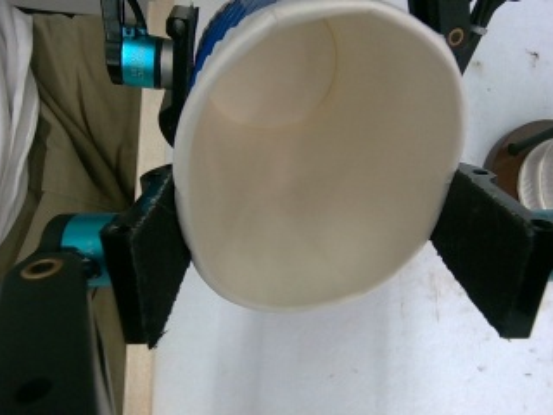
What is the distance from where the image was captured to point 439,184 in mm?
92

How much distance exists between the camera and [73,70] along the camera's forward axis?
12.18 inches

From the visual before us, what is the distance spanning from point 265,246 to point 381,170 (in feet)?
0.129

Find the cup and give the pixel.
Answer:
(315, 156)

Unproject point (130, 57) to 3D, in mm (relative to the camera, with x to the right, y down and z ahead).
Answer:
(-41, -42, 107)

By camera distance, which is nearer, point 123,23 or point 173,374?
point 123,23

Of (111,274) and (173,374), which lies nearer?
(111,274)

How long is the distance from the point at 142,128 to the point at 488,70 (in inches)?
9.42

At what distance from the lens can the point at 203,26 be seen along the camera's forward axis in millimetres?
238

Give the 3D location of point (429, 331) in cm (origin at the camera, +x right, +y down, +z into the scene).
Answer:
(9.3, 7.5, 22.5)

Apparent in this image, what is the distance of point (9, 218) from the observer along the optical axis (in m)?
0.265

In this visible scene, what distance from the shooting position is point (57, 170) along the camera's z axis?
27.8cm

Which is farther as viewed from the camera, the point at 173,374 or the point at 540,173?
the point at 540,173

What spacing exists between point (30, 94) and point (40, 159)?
47 millimetres

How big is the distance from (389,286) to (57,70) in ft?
0.993

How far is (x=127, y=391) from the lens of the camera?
0.644 feet

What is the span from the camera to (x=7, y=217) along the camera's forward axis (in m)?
0.264

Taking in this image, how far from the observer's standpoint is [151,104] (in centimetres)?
22.7
